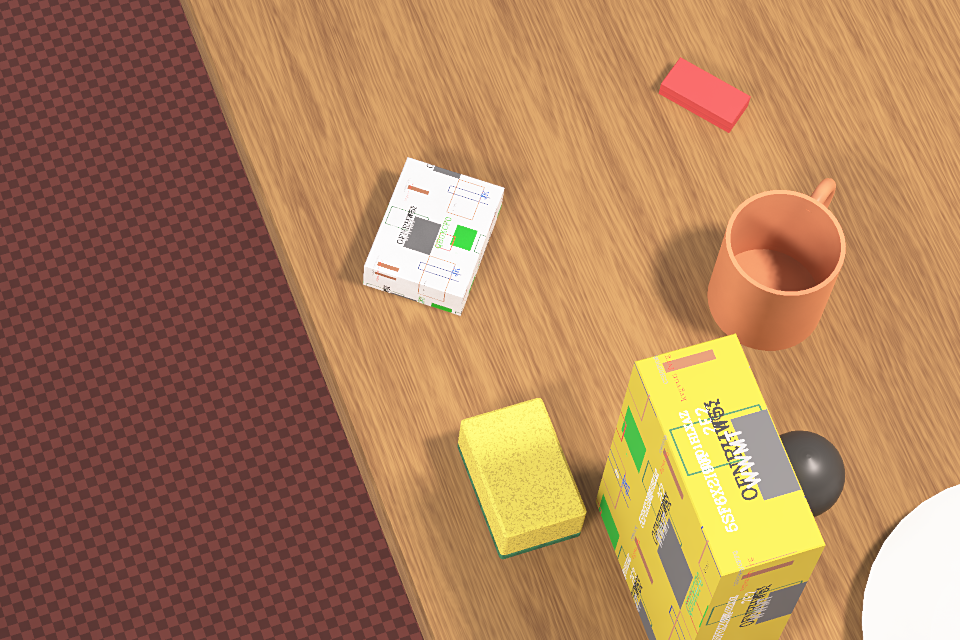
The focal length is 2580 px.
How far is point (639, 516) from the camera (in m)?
1.560
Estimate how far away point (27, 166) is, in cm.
275.8
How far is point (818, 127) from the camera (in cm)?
180.2
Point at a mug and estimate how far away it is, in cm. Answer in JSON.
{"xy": [780, 259], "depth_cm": 174.6}
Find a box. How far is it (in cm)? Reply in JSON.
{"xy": [705, 500], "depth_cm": 144.1}
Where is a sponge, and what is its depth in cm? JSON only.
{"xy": [521, 478], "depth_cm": 162.0}
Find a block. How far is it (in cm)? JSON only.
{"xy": [704, 95], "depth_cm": 179.1}
